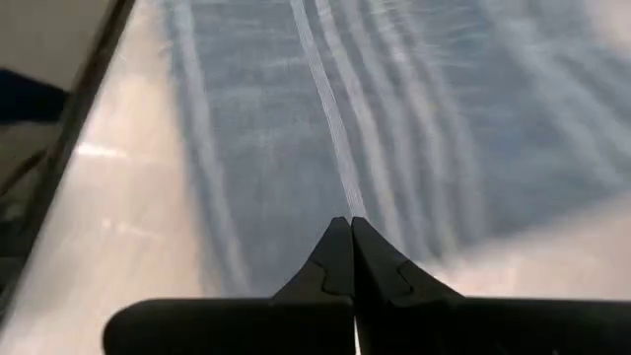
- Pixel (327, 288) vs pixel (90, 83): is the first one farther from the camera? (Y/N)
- N
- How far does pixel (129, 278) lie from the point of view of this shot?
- 22.0 cm
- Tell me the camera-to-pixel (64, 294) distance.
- 21.9 cm
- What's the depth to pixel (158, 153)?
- 22.6 cm
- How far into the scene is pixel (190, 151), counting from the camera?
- 22.6 cm
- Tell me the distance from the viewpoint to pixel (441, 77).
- 23.5 cm
